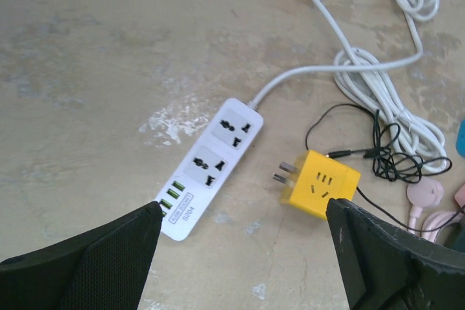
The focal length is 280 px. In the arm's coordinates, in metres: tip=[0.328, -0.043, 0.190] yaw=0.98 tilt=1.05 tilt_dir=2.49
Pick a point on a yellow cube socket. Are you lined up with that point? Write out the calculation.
Yellow cube socket: at (321, 180)
Where the gripper would land, going straight down: (239, 208)
Offset right in the image ≈ 0.078 m
Offset up in the image ≈ 0.027 m
Image right, in the arm's axes = (cos(yaw), sin(yaw)) = (cos(0.98), sin(0.98)) = (0.557, 0.830)
Image up, in the arm's axes = (-sin(yaw), cos(yaw)) = (-0.830, 0.557)
Move = offset right * image right + offset up * image up = 0.078 * (0.557, 0.830) + 0.027 * (-0.830, 0.557) = (0.021, 0.080) m
Target = tip + move = (0.328, -0.043) + (0.021, 0.080) = (0.349, 0.037) m
Distance to move = sqrt(0.021^2 + 0.080^2) = 0.083 m
Lined up (within 0.02 m)? 0.083 >= 0.02, so no
